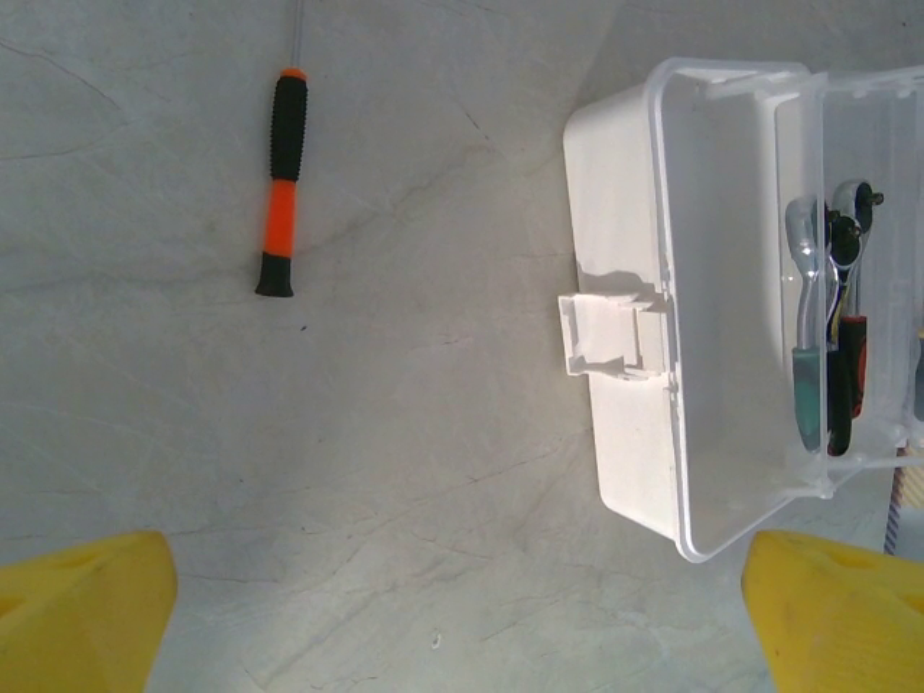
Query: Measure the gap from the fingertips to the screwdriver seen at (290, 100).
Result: About 8.3 inches
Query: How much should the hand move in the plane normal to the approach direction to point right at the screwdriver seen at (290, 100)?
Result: Left: 2.7 inches / up: 2.5 inches
